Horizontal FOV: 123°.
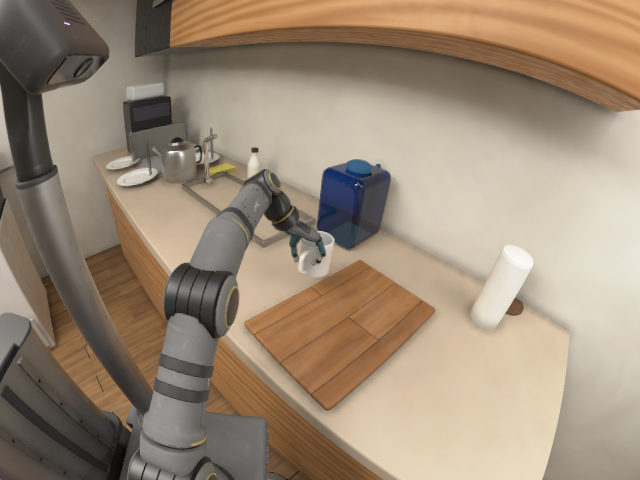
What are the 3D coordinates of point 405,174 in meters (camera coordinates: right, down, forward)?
(0.304, -0.233, 1.012)

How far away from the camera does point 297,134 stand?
4.238ft

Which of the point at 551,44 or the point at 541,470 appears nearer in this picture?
the point at 551,44

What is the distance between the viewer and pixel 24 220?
152.1 centimetres

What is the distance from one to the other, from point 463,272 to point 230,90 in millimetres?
1510

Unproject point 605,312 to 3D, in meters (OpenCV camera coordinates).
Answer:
(0.931, 0.236, 0.630)

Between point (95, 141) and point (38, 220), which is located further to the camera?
point (95, 141)

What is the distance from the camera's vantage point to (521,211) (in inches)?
30.30

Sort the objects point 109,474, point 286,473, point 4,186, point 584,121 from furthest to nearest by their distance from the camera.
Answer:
point 4,186 > point 286,473 > point 584,121 > point 109,474

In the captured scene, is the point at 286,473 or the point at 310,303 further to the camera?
the point at 286,473

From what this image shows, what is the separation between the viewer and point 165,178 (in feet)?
4.462

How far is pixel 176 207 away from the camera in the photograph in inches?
45.77

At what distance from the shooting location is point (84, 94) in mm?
1554

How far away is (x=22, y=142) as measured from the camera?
0.164 m

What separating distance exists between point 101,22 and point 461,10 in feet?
7.930

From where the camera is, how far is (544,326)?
75.6cm

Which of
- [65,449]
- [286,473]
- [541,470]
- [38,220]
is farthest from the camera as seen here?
[286,473]

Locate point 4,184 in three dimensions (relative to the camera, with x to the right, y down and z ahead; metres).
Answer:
(-2.356, -0.414, 1.288)

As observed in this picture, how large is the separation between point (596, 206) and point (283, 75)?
1.320m

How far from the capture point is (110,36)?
1.472 meters

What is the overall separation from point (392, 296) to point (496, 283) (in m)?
0.296

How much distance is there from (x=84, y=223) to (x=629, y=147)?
127.73 inches

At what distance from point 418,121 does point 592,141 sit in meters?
0.568
